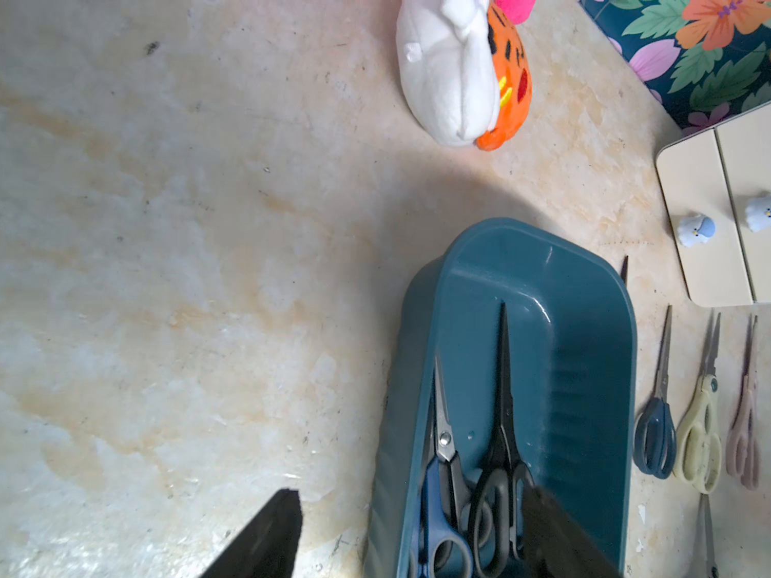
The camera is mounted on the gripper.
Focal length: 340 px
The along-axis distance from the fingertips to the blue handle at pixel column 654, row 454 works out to 18 centimetres.
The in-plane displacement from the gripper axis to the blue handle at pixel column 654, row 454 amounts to 23 centimetres right and 18 centimetres down.
